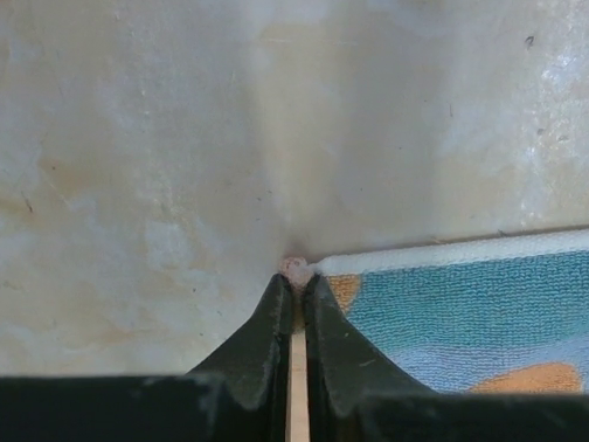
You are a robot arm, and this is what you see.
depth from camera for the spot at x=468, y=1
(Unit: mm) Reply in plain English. The distance between the lens and the spot at x=468, y=1 is 111 mm.
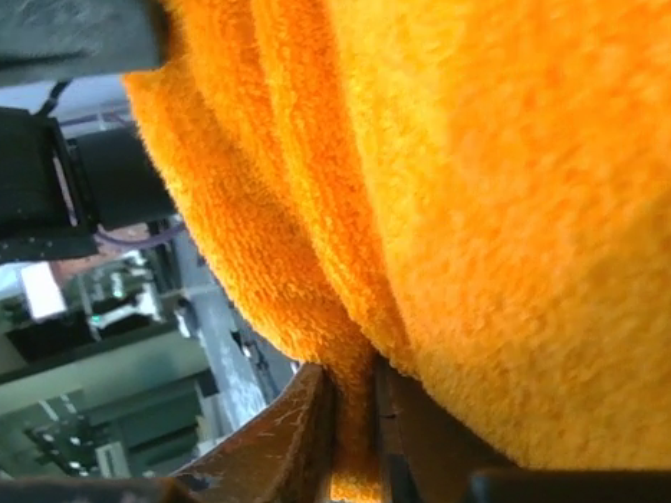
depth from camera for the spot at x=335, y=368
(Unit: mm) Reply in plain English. The distance between the lens and the spot at x=335, y=368 is 129 mm.
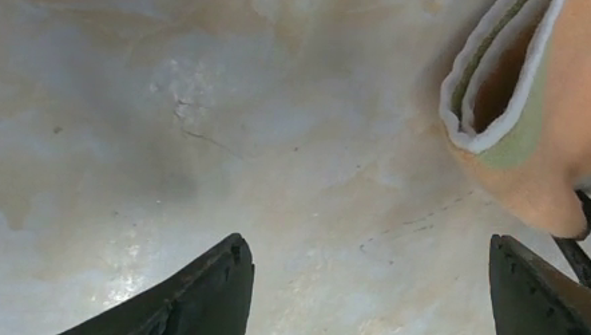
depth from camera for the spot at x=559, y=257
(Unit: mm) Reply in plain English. The distance between the lens and the spot at x=559, y=257 is 288 mm.
